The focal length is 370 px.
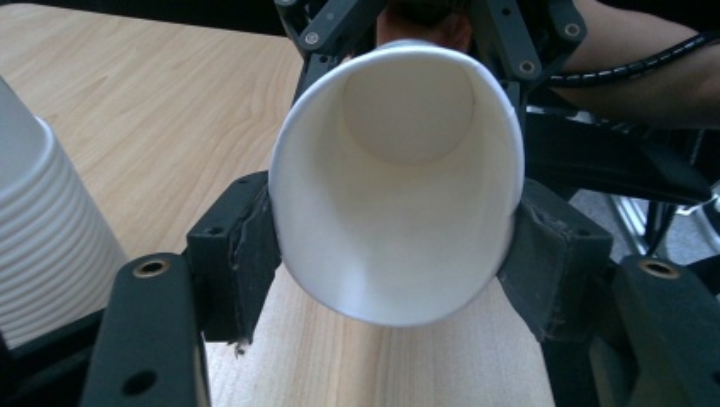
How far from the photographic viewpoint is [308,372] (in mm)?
183

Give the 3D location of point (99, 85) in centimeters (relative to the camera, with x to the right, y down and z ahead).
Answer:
(-25.1, -11.4, 35.2)

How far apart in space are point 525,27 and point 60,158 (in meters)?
0.18

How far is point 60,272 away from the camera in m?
0.15

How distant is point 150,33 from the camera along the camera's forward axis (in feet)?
1.46

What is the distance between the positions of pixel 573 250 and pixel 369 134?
0.290 ft

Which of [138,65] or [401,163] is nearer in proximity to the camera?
[401,163]

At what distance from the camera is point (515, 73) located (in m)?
0.13

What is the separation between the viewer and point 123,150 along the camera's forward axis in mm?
289

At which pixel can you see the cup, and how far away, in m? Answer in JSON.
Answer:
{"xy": [399, 178], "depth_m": 0.143}

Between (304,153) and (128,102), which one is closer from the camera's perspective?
(304,153)

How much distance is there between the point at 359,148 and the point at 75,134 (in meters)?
0.28

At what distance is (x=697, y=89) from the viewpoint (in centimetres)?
28.1

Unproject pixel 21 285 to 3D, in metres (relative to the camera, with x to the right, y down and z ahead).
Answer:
(-0.126, 0.031, 0.136)

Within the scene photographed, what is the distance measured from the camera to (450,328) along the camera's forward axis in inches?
8.15

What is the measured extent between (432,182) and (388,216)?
2.2cm

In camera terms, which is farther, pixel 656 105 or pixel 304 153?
pixel 656 105

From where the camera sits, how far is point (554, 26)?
0.13m
